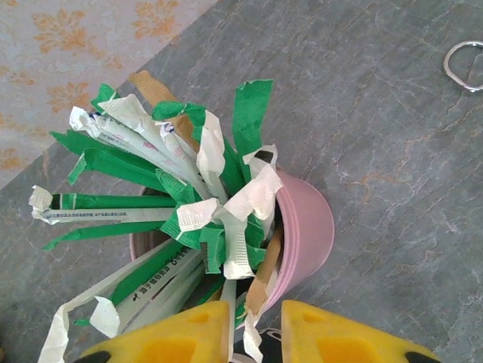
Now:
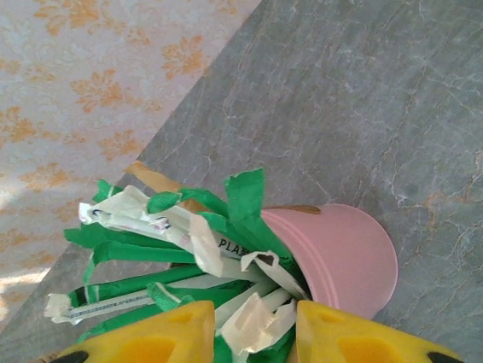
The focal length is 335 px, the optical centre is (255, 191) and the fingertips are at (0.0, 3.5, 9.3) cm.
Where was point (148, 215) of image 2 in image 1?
[148, 123]
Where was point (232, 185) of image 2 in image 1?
[243, 94]
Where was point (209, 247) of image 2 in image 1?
[217, 141]
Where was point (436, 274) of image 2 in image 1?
[364, 241]
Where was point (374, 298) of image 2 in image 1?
[313, 260]
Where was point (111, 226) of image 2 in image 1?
[100, 136]
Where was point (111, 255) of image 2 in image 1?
[95, 165]
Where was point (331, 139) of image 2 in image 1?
[289, 118]
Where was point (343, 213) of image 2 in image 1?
[297, 180]
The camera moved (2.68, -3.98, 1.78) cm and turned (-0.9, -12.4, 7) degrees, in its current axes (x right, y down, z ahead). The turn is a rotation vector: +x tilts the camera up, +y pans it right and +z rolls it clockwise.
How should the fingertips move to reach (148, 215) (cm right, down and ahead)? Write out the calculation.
Same point in image 1: (148, 123)
Lens distortion: small
With the camera's turn undone = (148, 123) rotated by (0.9, 12.4, -7) degrees = (216, 129)
Parallax in y = 129 − 215 = -86 px
Pixels from centre = 129 − 191 = -62 px
Depth = (focal length × move down − pixels from centre × move ahead) ÷ parallax = (335 × (-3.98) − (-62) × 1.78) ÷ (-86) = (-1333.3 − (-110.36)) ÷ (-86) = -1222.94 ÷ (-86) = 14.2 cm
Right of the camera = (x − centre x) × depth ÷ focal length = (148 − 255) × 14.2 ÷ 335 = -4.5 cm
Down from the camera = (y − centre y) × depth ÷ focal length = (215 − 191) × 14.2 ÷ 335 = 1.0 cm
Offset = (right, down, depth) − fingertips = (-4.5, 1.0, 14.2) − (0.0, 3.5, 9.3) = (-4.5, -2.5, 4.9) cm
Between the fingers? no
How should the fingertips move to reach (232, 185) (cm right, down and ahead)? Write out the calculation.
Same point in image 1: (243, 94)
Lens distortion: small
With the camera's turn undone = (243, 94) rotated by (0.9, 12.4, -7) degrees = (304, 85)
Parallax in y = 85 − 185 = -100 px
Pixels from centre = 85 − 191 = -106 px
Depth = (focal length × move down − pixels from centre × move ahead) ÷ parallax = (335 × (-3.98) − (-106) × 1.78) ÷ (-100) = (-1333.3 − (-188.68)) ÷ (-100) = -1144.62 ÷ (-100) = 11.4 cm
Right of the camera = (x − centre x) × depth ÷ focal length = (232 − 255) × 11.4 ÷ 335 = -0.8 cm
Down from the camera = (y − centre y) × depth ÷ focal length = (185 − 191) × 11.4 ÷ 335 = -0.2 cm
Offset = (right, down, depth) − fingertips = (-0.8, -0.2, 11.4) − (0.0, 3.5, 9.3) = (-0.8, -3.7, 2.1) cm
Between the fingers? no
